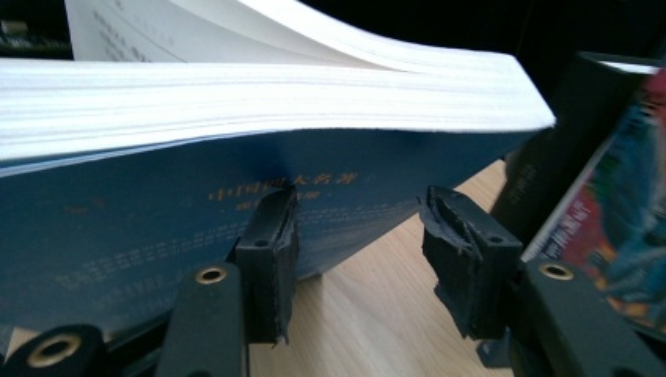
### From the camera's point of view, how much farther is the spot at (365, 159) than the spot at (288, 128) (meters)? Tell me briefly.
0.029 m farther.

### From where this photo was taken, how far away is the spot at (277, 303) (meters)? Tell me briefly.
0.072 m from the camera.

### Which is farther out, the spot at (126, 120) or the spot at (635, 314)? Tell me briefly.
The spot at (635, 314) sits farther back.

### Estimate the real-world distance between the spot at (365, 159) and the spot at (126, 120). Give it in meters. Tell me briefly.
About 0.074 m apart.

